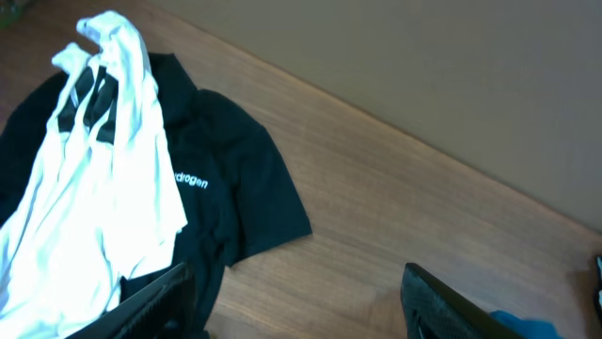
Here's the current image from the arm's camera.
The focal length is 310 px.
you're the gripper. is the white garment near (x=88, y=231) less than 0.2 meters from your fingertips? (yes/no)
=> No
Does the black garment near (x=245, y=212) lie on the left-hand or right-hand side of the gripper?
=> Left
Going 0.2 meters along the direction the fingers point: short of the black garment near (x=245, y=212) still? (yes/no)
=> Yes
